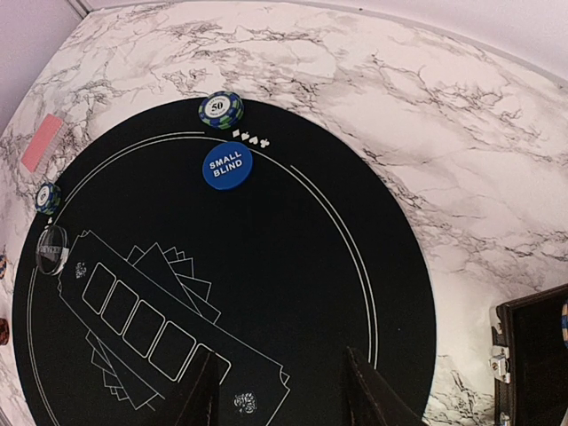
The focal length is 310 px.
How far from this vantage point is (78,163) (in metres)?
0.335

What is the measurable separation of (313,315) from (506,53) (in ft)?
1.189

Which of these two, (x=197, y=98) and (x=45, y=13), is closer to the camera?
(x=197, y=98)

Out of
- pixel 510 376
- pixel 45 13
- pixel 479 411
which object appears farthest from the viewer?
pixel 45 13

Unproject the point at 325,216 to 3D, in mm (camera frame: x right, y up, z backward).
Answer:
(39, -5, -244)

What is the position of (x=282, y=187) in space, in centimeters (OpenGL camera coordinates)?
(0.5, 2.0, -25.9)

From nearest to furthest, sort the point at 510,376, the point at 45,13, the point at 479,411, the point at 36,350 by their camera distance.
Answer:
the point at 510,376
the point at 479,411
the point at 36,350
the point at 45,13

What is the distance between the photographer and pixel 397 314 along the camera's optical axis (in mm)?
208

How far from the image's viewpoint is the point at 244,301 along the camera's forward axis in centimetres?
23.6

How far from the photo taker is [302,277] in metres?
0.233

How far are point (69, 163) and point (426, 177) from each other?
419 millimetres

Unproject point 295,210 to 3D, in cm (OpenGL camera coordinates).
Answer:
(1.6, 0.0, -25.1)

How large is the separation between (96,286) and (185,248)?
0.115m

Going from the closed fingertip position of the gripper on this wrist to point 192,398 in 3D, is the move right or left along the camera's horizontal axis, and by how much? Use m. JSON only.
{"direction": "left", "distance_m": 0.022}

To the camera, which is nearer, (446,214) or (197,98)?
(446,214)

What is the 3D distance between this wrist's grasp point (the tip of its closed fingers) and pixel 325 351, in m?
0.133

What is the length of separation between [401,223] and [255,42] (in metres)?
0.268

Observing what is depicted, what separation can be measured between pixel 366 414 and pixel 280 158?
22.7cm

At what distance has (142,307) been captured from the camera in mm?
253

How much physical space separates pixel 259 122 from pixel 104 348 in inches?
10.66

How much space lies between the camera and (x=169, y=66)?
13.90 inches

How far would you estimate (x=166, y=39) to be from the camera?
379mm

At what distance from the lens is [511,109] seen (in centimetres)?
23.7

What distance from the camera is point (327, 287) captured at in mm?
226

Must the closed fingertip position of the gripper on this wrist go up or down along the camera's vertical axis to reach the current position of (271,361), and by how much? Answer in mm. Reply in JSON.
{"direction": "down", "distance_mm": 64}

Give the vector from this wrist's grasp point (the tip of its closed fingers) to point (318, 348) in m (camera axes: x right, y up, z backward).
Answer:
(0.030, -0.051, -0.119)
